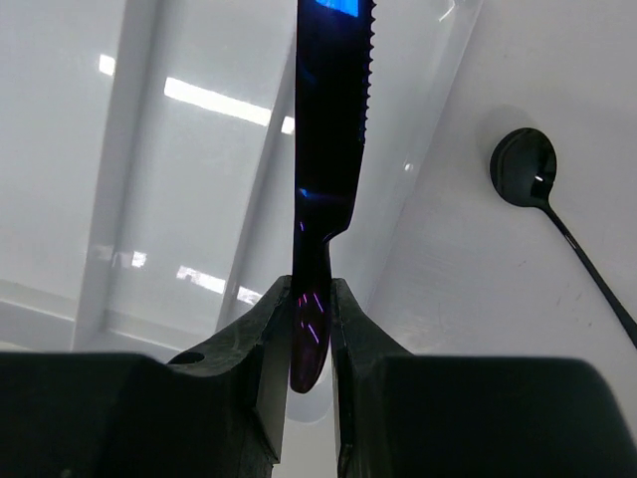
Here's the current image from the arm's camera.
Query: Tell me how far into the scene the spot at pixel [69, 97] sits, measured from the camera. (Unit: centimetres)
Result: 22.6
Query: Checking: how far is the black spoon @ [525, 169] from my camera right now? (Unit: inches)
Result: 8.6
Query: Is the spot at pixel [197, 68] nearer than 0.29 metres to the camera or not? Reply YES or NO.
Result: YES
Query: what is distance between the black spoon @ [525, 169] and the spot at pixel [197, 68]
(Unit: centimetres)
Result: 19.4
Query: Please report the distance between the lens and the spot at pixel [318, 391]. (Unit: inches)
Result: 10.6
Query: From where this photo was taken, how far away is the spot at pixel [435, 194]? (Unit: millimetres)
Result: 241
